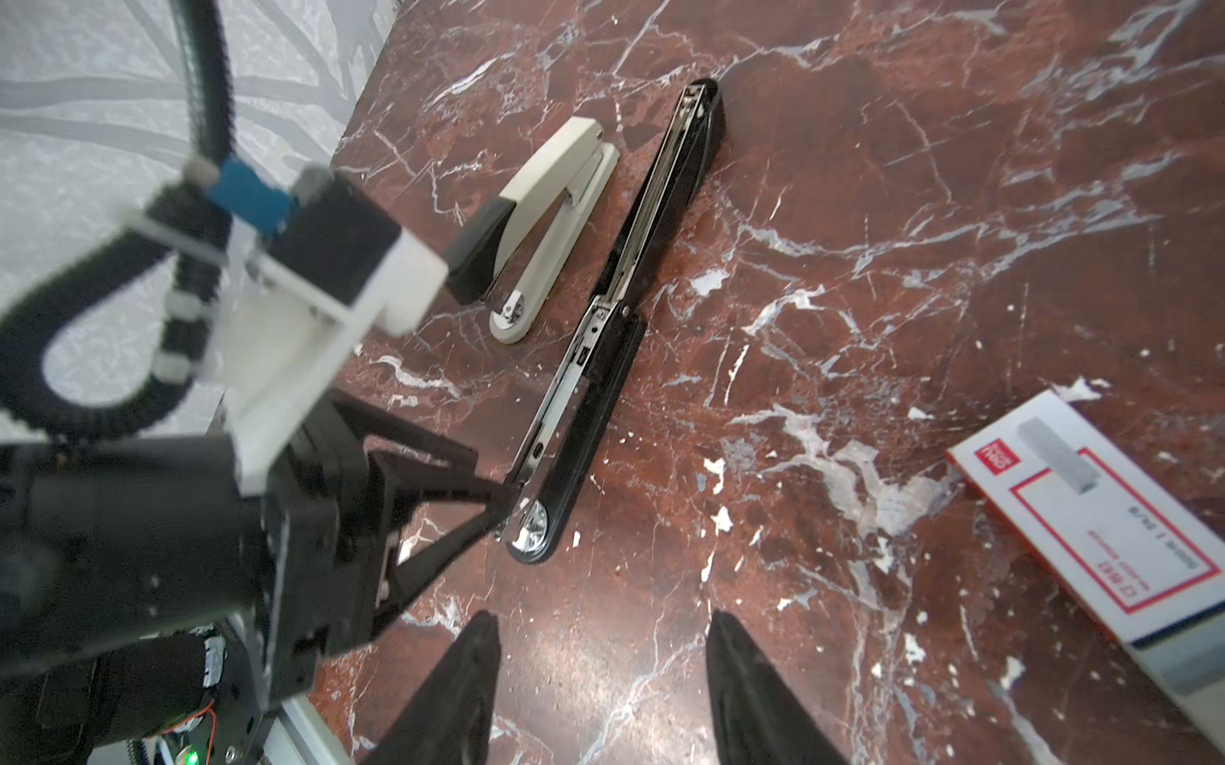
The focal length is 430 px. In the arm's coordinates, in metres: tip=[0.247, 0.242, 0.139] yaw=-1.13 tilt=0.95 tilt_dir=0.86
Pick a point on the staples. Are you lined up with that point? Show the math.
Staples: pixel (1086, 523)
Going straight down, the gripper lands at: (730, 594)
Error right in the image ≈ 0.124 m
Error up in the image ≈ 0.023 m
Image right, in the arm's axes = (cos(yaw), sin(yaw)) = (cos(-1.13), sin(-1.13)) = (0.427, -0.904)
Image up, in the arm's axes = (-sin(yaw), cos(yaw)) = (0.904, 0.427)
Move = error right * image right + error up * image up = 0.124 * (0.427, -0.904) + 0.023 * (0.904, 0.427) = (0.074, -0.102) m
New position = tip + move = (0.247, 0.242) + (0.074, -0.102) = (0.321, 0.140) m
Length of the move = sqrt(0.074^2 + (-0.102)^2) = 0.126 m
Lined up (within 0.02 m)? 0.126 >= 0.02, so no
